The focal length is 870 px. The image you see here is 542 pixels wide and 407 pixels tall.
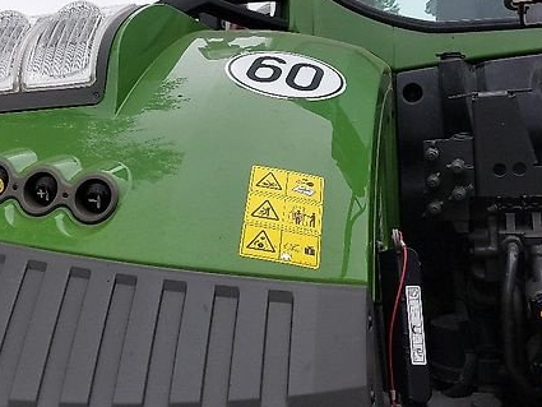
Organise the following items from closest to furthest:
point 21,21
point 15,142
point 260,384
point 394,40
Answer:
point 260,384
point 15,142
point 21,21
point 394,40

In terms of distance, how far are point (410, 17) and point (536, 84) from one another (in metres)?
0.38

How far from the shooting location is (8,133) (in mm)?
1503

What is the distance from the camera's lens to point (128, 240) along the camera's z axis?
4.27 feet

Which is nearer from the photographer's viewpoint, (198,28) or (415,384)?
(415,384)

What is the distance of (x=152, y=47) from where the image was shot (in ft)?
5.66

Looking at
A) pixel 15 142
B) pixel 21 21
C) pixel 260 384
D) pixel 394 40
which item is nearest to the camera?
pixel 260 384

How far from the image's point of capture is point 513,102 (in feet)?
5.51

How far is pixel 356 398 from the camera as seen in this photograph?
1.21 meters

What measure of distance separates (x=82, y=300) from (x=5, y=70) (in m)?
0.57

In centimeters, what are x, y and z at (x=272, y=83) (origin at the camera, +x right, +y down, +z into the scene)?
(0, -22, 159)

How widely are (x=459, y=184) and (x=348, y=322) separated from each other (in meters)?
0.58

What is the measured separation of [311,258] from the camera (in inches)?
51.1

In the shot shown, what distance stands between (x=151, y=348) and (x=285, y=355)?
0.19 m

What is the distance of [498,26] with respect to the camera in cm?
211

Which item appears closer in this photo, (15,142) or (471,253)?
(15,142)

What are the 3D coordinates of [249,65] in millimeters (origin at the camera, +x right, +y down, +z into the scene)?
(-42, -264, 1654)

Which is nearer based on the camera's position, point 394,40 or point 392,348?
point 392,348

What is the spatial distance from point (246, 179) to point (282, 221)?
0.10 m

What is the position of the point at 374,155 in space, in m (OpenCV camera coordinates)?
(0.18, -0.09, 1.53)

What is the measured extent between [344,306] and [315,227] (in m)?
0.14

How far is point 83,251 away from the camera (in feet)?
4.26

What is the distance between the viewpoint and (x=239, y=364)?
3.94 feet
